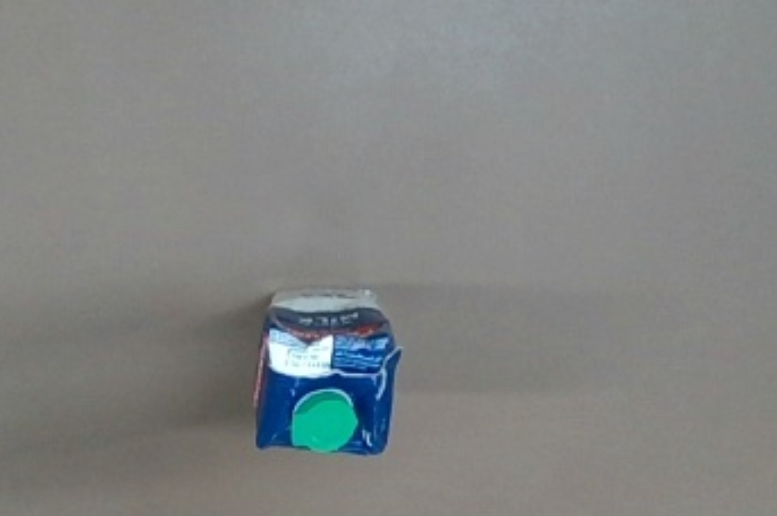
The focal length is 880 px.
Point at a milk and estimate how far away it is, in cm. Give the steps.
Location: (325, 372)
Opposite edges: (259, 366), (394, 375)
Apparent size = √((394 - 259)² + (375 - 366)²) = 135 px
Physical size ≈ 7.0 cm
Depth = focal length × physical size / apparent size = 880 × 7.0 / 135 = 45.6 cm
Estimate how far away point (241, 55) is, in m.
0.62
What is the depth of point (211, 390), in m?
0.66
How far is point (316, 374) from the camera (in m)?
0.45
